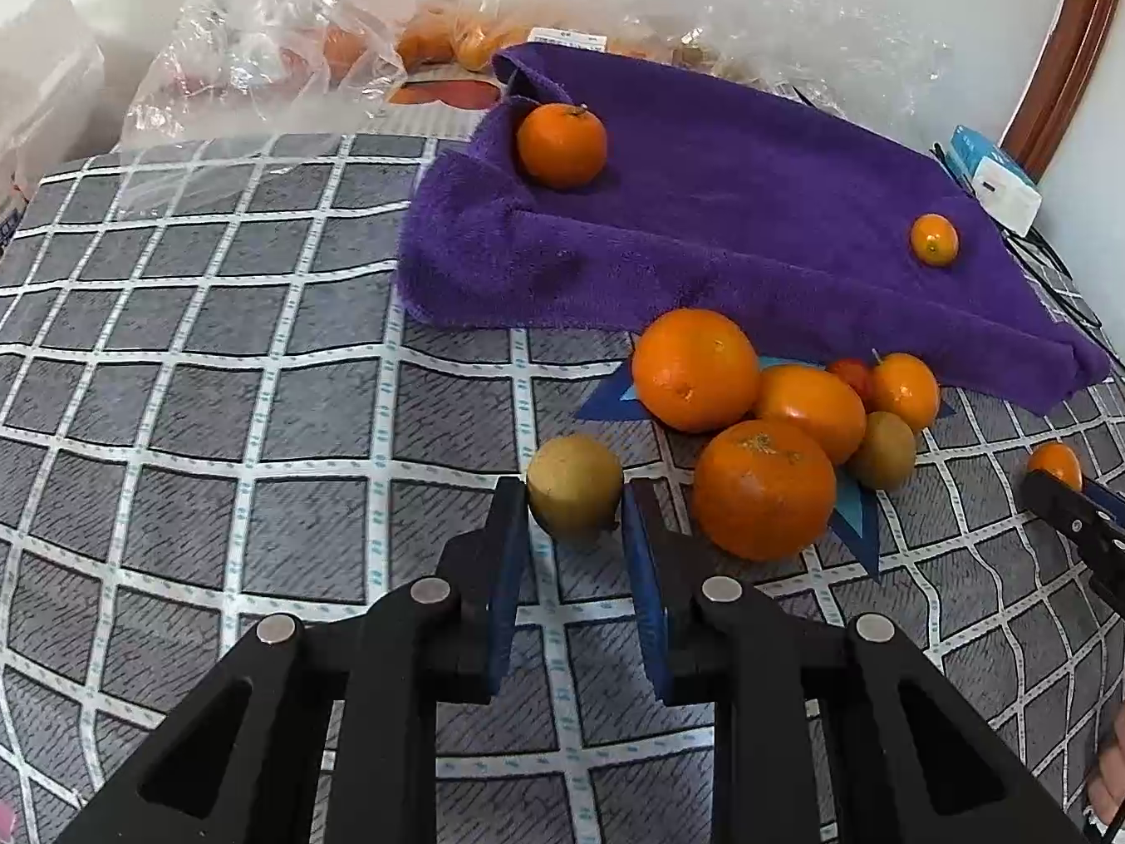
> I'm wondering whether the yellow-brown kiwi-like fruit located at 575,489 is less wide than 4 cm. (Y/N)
Y
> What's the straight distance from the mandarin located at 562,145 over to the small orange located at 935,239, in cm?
That's roughly 22.5 cm.
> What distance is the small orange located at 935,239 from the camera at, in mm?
Somewhere near 243 mm.
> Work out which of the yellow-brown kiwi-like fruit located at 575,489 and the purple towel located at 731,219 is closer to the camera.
The yellow-brown kiwi-like fruit sits closer.
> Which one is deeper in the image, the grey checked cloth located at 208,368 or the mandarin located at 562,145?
I'd go with the mandarin.
